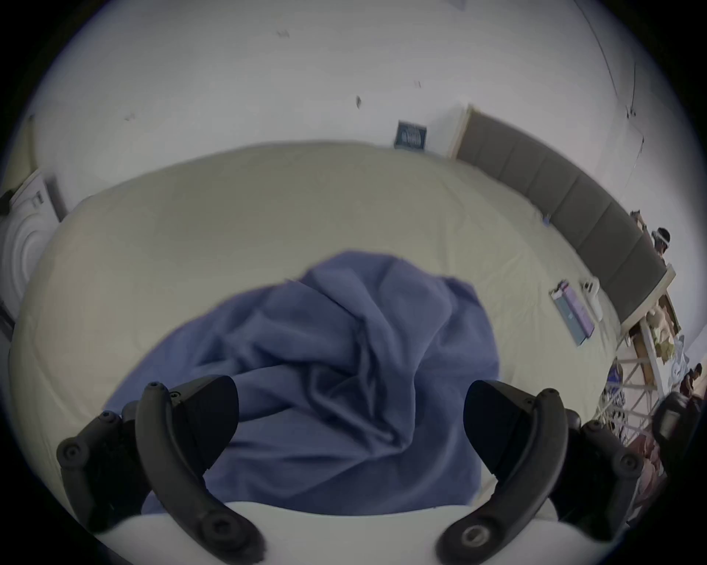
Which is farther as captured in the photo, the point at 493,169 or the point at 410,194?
the point at 493,169

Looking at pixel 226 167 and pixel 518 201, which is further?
pixel 518 201

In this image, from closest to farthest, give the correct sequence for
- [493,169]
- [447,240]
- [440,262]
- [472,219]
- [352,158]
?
[440,262]
[447,240]
[472,219]
[352,158]
[493,169]

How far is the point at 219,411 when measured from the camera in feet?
0.198

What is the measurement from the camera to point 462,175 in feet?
2.086

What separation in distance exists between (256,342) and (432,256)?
255 millimetres

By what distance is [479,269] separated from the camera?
0.299 meters

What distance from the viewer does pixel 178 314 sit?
16.6 centimetres

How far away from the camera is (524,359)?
20.6 cm

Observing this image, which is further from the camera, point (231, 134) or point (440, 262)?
point (231, 134)

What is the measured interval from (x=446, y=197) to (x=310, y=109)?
25.19 inches

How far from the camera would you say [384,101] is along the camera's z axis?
67.9 cm

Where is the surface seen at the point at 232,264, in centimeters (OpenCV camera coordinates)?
(-14.4, -2.3, 22.1)

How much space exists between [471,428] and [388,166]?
61.2 cm

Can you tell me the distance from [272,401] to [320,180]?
40.2 centimetres

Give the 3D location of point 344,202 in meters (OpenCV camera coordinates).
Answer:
(-0.016, -0.140, 0.346)

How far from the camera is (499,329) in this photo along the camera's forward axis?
230 mm

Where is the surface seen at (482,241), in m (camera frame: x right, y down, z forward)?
(0.250, -0.081, 0.354)

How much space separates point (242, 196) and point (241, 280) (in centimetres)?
20.1

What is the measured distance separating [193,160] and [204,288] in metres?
0.578

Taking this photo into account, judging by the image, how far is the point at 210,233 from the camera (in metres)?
0.246

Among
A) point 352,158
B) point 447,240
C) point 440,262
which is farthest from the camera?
point 352,158

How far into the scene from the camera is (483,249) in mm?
340
